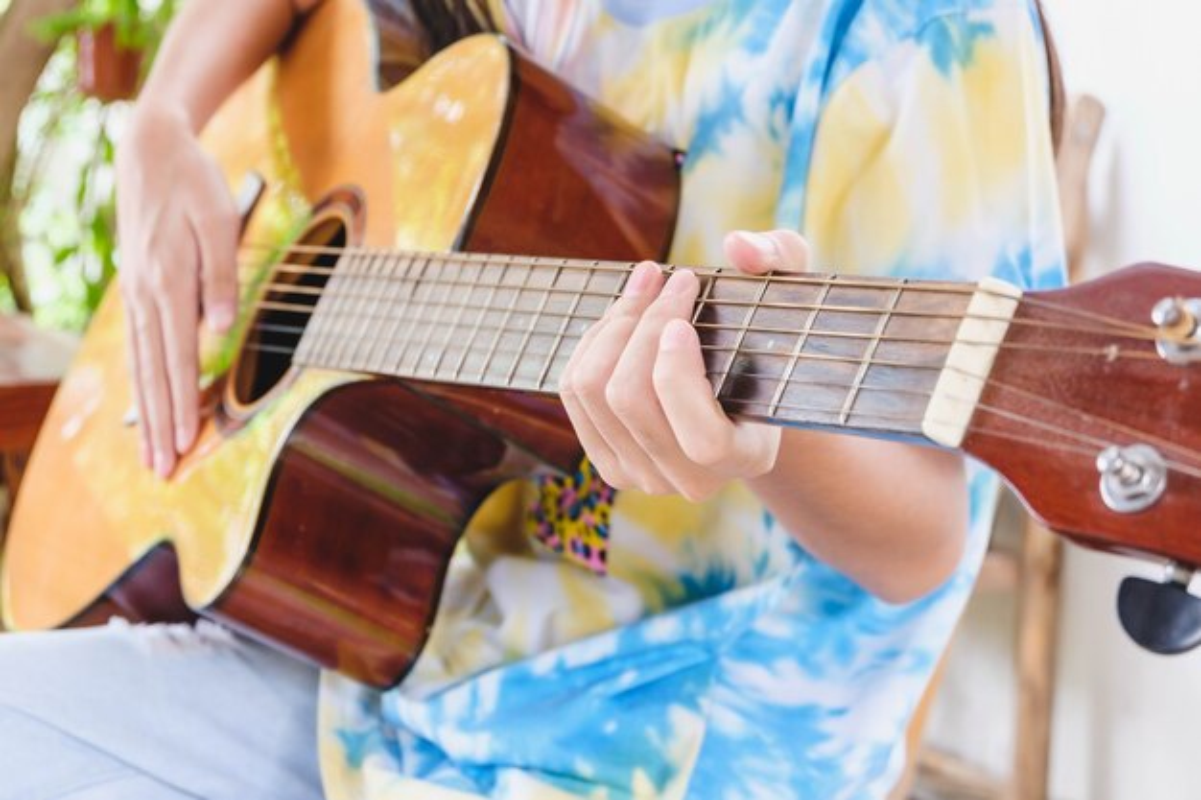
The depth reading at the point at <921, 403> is 1.1 meters.
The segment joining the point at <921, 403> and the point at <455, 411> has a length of 0.5 meters.
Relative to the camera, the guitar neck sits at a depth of 1.2 meters.
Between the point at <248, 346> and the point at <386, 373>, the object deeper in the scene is the point at <248, 346>.
